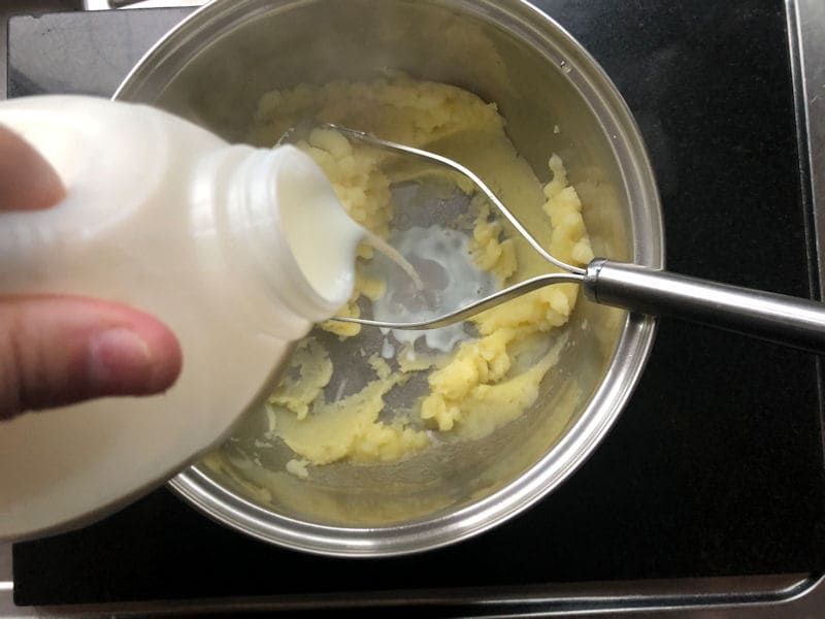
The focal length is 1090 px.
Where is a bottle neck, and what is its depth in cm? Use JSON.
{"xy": [289, 230], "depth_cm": 24.4}
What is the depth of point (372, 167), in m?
0.343
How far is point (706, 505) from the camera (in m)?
0.330
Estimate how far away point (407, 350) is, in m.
0.347
